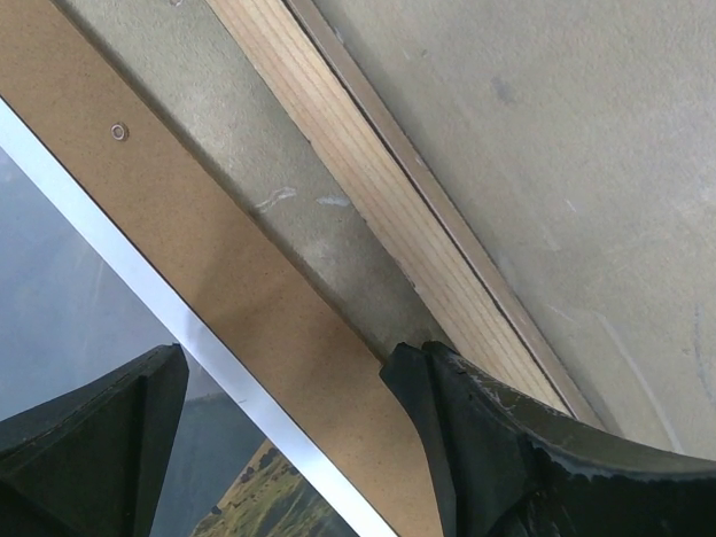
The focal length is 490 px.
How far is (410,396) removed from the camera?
149 millimetres

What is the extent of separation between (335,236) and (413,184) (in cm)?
2.8

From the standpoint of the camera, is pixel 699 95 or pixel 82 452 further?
pixel 699 95

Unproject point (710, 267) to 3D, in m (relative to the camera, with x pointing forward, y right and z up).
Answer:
(0.137, 0.094, 0.000)

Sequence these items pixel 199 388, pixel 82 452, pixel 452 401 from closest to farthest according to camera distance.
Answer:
pixel 82 452 < pixel 452 401 < pixel 199 388

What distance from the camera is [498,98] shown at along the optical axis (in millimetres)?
130

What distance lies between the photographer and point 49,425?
0.262ft

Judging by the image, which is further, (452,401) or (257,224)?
(257,224)

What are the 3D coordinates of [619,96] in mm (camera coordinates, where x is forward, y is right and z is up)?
(127, 65, 43)

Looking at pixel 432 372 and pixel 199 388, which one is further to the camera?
pixel 199 388

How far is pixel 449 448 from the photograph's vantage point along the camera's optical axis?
0.12 m

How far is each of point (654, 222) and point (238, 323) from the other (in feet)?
0.40

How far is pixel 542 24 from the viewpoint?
0.12 m

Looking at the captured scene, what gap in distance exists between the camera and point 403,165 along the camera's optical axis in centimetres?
13.3

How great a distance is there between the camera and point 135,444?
0.351 ft

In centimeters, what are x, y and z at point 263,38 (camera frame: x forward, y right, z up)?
(12.9, -2.5, 6.1)

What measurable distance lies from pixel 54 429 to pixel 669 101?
15.2 cm

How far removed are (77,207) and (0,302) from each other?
0.168ft

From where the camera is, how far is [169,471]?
0.584 feet

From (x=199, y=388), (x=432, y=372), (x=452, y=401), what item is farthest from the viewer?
(x=199, y=388)

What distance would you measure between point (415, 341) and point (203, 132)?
0.291ft

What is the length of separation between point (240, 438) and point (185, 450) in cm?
2.3

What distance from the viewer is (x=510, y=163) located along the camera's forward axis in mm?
134
